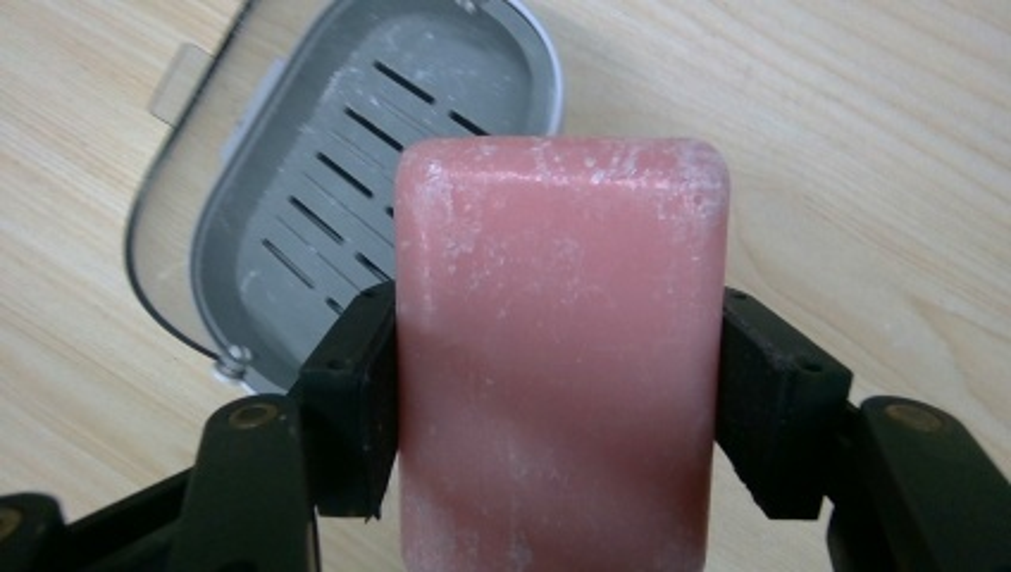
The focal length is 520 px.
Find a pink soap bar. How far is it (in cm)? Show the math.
Position in the image: (563, 232)
Edge pixels: (401, 355), (716, 355)
Apparent span = 716 - 401 = 315 px
Real span: about 4.8 cm
Depth = focal length * real span / apparent span = 520 * 4.8 / 315 = 7.9 cm
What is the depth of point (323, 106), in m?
0.162
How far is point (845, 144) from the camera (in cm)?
17.2
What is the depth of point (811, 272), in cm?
17.7
